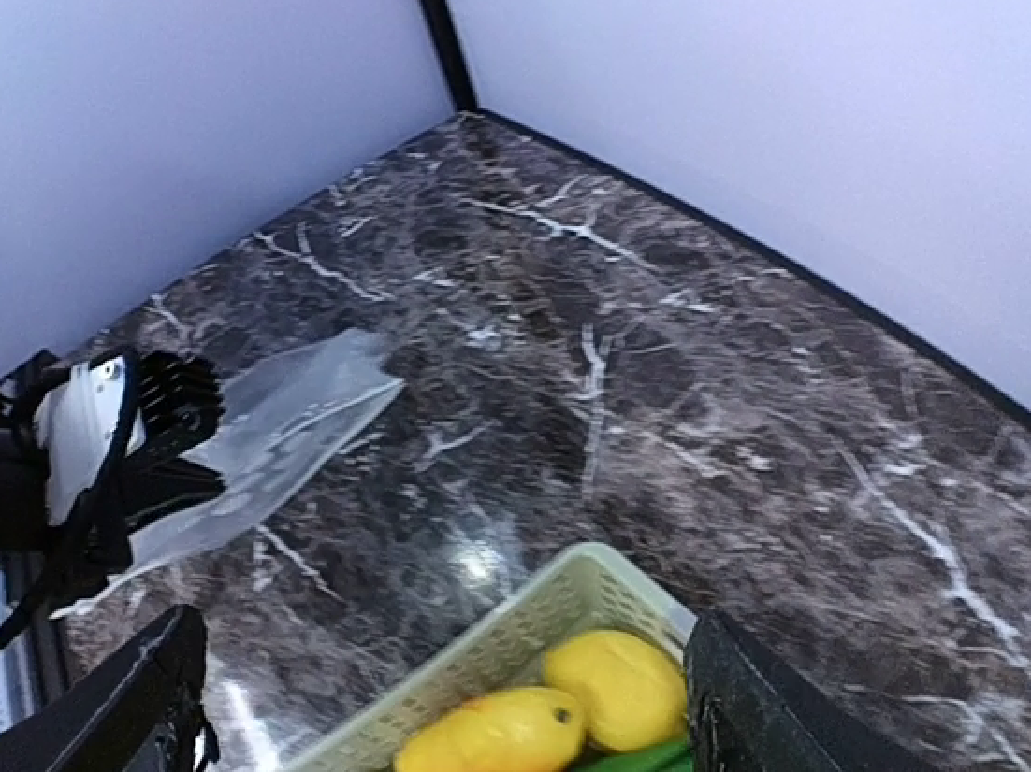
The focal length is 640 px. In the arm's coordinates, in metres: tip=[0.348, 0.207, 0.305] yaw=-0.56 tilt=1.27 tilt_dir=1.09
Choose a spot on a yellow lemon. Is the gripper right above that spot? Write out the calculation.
Yellow lemon: pixel (522, 729)
Where the gripper would land: below the image
Offset right in the image ≈ -0.017 m
Offset up in the image ≈ 0.024 m
Image right, in the arm's axes = (cos(yaw), sin(yaw)) = (cos(-0.56), sin(-0.56)) = (0.847, -0.531)
Image up, in the arm's axes = (-sin(yaw), cos(yaw)) = (0.531, 0.847)
Move = offset right · image right + offset up · image up = -0.017 · (0.847, -0.531) + 0.024 · (0.531, 0.847) = (-0.002, 0.029) m
Target = tip + move = (0.348, 0.207) + (-0.002, 0.029) = (0.346, 0.236) m
Distance to move = √((-0.002)² + 0.029²) = 0.029 m
Lined up (within 0.02 m)? 0.029 ≥ 0.02, so no
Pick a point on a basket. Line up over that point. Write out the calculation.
Basket: pixel (588, 589)
Where the gripper would land: below the image
Offset right in the image ≈ 0.019 m
Offset up in the image ≈ 0.109 m
Image right, in the arm's axes = (cos(yaw), sin(yaw)) = (cos(-0.56), sin(-0.56)) = (0.847, -0.531)
Image up, in the arm's axes = (-sin(yaw), cos(yaw)) = (0.531, 0.847)
Move = offset right · image right + offset up · image up = 0.019 · (0.847, -0.531) + 0.109 · (0.531, 0.847) = (0.074, 0.082) m
Target = tip + move = (0.348, 0.207) + (0.074, 0.082) = (0.422, 0.289) m
Distance to move = √(0.074² + 0.082²) = 0.110 m
Already lined up (within 0.02 m)? 0.110 ≥ 0.02, so no
